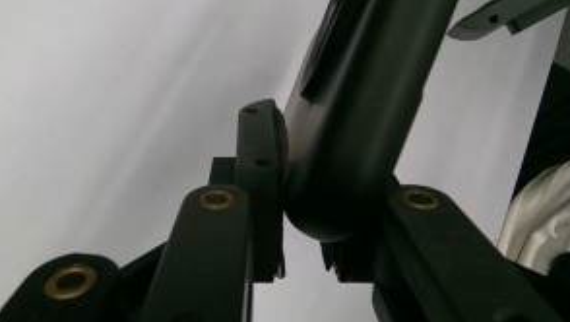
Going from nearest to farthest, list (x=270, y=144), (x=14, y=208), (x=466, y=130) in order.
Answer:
(x=270, y=144) → (x=14, y=208) → (x=466, y=130)

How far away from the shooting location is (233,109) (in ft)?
0.842

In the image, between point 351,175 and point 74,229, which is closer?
point 351,175

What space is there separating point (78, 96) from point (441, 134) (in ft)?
0.748

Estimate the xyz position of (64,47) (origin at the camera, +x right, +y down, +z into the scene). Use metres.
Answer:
(-0.133, -0.068, 0.244)

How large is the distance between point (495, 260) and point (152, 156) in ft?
0.685

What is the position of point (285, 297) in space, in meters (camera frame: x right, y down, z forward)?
(0.000, 0.076, 0.241)

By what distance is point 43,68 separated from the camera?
0.240 metres

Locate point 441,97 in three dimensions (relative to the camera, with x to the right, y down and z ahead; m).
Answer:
(0.105, -0.043, 0.286)

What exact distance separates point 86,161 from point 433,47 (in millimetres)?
212

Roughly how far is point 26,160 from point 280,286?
159 mm

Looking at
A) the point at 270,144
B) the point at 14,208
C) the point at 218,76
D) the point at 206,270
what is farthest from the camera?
the point at 218,76

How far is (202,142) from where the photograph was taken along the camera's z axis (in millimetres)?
249

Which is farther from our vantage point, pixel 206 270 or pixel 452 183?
pixel 452 183

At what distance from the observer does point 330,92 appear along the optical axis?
81 mm

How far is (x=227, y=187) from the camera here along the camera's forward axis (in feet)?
0.266

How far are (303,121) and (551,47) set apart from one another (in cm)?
29.8

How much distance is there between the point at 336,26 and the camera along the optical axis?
0.087 metres

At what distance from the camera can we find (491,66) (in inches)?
11.73

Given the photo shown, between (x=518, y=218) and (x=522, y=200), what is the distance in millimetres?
17

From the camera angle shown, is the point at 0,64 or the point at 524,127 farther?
the point at 524,127

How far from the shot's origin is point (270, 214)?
84 millimetres

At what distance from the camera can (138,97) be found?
9.73 inches
